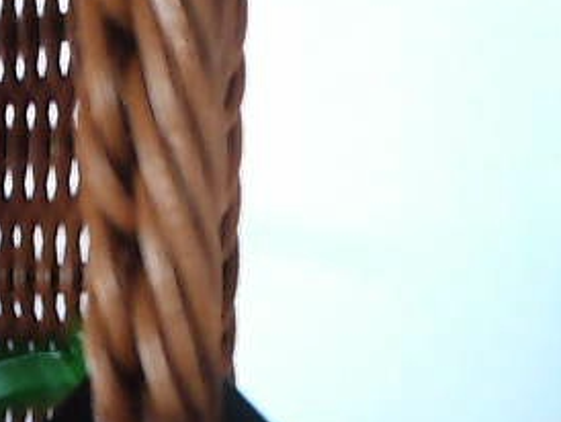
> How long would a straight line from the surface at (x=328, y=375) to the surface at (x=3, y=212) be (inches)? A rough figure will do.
Somewhere around 6 inches.
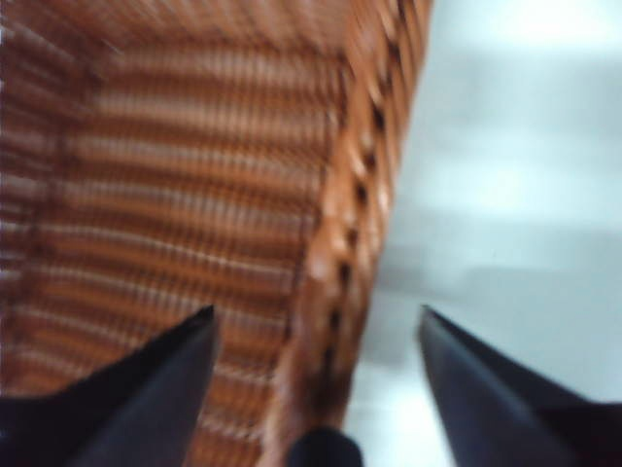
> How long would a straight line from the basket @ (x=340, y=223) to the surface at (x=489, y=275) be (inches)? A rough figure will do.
Somewhere around 3 inches.
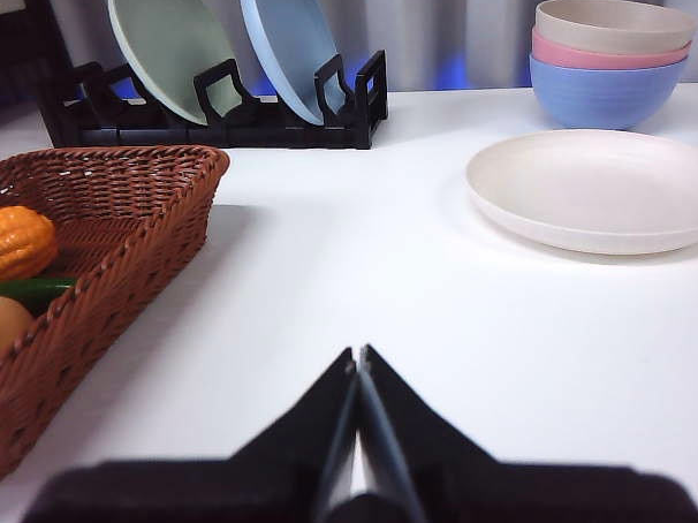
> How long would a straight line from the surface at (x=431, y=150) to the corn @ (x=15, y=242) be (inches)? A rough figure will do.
Somewhere around 15 inches.
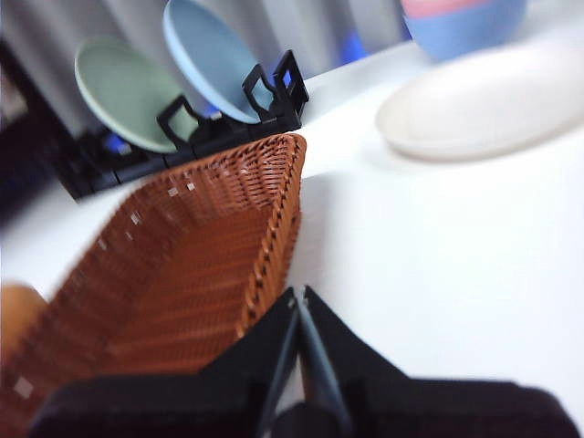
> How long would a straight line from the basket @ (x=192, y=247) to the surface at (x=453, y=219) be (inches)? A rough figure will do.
Somewhere around 10 inches.
